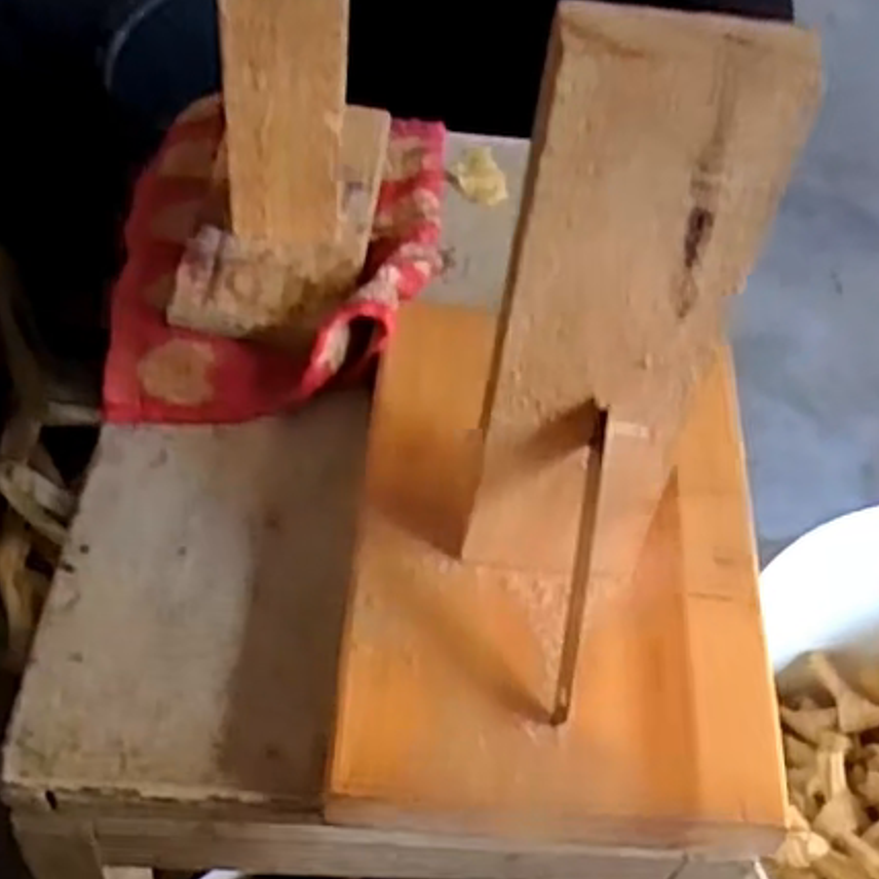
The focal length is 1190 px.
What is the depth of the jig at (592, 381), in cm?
33.4
